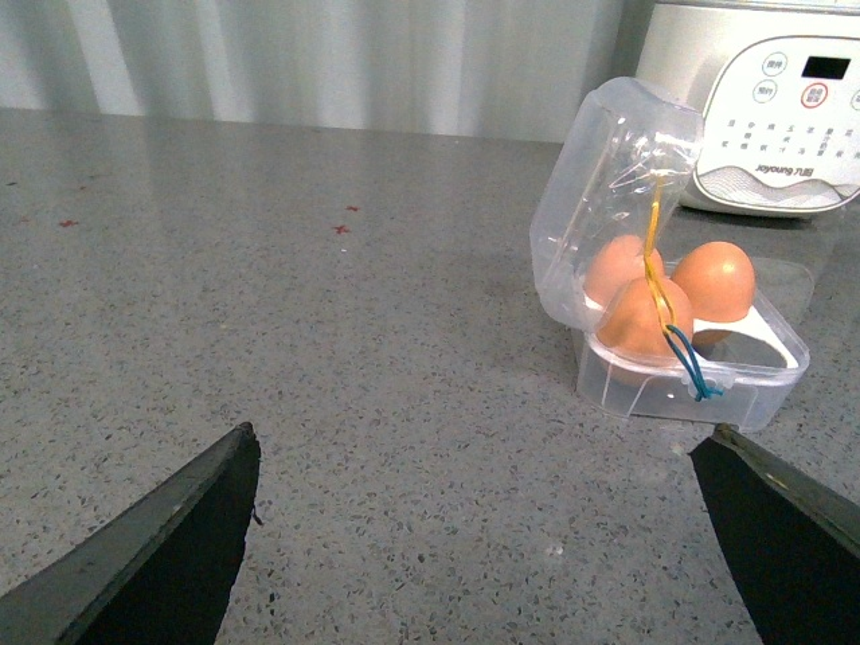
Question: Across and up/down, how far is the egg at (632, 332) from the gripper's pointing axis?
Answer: Shift 8.4 centimetres right and 5.3 centimetres down.

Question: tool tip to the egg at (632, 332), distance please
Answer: 16.6 centimetres in a straight line.

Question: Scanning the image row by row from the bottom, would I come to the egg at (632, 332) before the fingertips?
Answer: No.

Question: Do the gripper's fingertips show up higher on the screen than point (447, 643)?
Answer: Yes.

